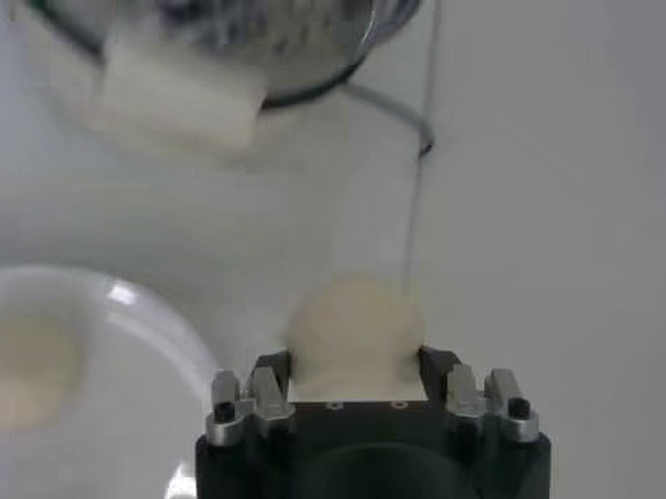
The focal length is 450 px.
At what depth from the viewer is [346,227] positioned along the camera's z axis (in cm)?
49.6

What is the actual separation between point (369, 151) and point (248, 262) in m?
0.20

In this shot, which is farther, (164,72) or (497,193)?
(497,193)

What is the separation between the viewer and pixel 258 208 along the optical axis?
1.482ft

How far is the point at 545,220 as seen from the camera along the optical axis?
0.64 m

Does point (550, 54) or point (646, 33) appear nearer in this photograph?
point (550, 54)

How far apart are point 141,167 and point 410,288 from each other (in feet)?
1.03

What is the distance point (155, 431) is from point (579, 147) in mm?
689

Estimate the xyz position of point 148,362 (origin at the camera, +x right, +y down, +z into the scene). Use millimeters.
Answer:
(-161, 99, 386)

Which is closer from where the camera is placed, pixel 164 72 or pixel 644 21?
pixel 164 72

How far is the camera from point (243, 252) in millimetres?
441

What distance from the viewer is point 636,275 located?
72.1 centimetres

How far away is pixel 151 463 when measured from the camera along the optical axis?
0.38 metres

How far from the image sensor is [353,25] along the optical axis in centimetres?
26.5

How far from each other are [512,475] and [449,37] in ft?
1.92

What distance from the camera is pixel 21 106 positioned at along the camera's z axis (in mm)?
367

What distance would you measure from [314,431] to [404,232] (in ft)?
1.32

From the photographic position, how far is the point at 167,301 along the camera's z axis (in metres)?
0.40

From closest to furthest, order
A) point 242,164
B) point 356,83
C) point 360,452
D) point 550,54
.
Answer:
point 360,452 < point 242,164 < point 356,83 < point 550,54

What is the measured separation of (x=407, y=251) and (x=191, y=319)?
0.26 metres

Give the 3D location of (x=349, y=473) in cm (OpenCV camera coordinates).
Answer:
(0.5, 6.5, 12.8)

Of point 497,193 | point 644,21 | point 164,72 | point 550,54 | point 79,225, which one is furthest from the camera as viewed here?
point 644,21

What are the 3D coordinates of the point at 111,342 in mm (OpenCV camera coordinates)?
(-187, 78, 374)
